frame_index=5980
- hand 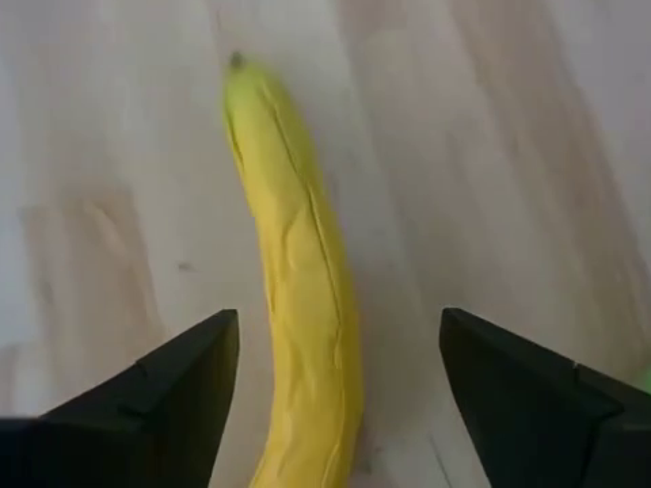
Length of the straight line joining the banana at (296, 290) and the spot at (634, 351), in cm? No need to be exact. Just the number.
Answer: 12
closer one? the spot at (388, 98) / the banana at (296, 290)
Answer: banana at (296, 290)
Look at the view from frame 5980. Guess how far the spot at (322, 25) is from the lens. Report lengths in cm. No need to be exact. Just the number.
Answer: 17
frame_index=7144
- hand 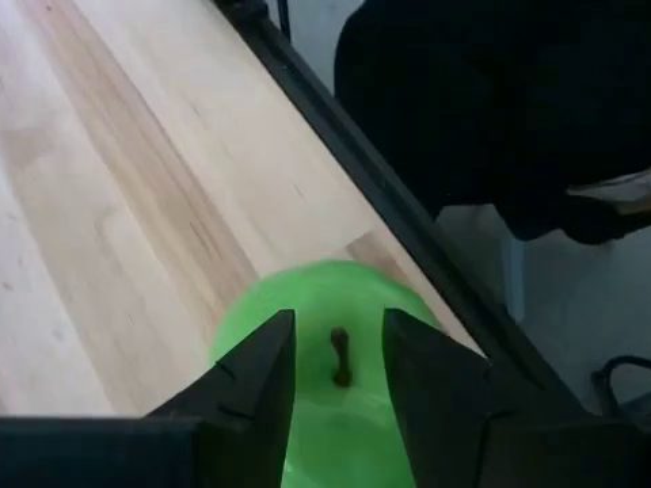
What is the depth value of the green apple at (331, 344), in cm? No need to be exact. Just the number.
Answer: 12
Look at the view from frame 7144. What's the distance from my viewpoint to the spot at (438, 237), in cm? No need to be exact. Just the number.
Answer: 21
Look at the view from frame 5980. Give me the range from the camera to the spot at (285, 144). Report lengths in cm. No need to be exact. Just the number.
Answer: 14
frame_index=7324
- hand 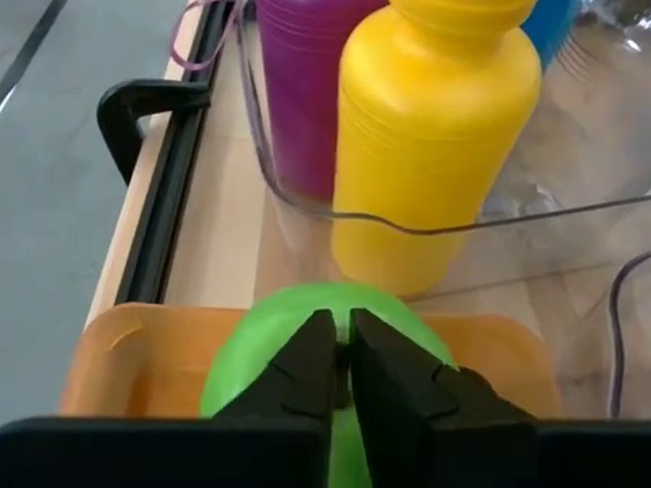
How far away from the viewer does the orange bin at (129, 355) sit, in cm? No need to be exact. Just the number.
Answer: 19
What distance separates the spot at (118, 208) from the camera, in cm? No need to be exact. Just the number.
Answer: 135
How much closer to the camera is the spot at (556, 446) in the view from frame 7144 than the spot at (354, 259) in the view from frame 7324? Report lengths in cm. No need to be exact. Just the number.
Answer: 19
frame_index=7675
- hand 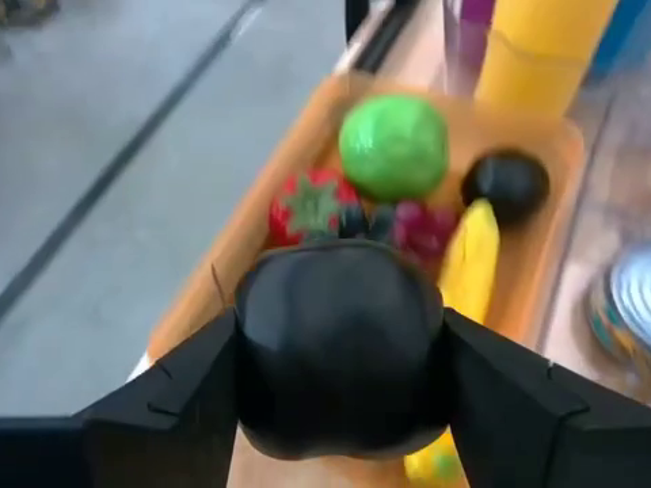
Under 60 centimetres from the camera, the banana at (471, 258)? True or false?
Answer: True.
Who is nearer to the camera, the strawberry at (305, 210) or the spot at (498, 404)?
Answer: spot at (498, 404)
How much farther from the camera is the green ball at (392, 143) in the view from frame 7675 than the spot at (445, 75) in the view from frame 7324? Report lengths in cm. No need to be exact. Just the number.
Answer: 15
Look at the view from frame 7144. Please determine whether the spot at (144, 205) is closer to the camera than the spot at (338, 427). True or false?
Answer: False.
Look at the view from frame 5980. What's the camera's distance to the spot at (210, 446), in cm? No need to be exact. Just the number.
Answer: 8
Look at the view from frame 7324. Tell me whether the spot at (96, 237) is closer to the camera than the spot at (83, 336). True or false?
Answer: False.
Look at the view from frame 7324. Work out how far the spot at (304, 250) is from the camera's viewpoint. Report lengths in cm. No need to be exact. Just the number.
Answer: 27
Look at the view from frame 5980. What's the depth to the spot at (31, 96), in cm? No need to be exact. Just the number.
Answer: 16
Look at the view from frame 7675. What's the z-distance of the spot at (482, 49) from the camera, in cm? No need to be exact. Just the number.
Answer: 34
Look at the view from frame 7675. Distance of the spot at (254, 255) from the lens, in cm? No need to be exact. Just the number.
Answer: 32
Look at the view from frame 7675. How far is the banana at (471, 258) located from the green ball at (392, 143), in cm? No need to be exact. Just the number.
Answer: 9
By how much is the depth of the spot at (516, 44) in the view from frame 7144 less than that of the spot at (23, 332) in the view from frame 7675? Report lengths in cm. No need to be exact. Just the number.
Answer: 90
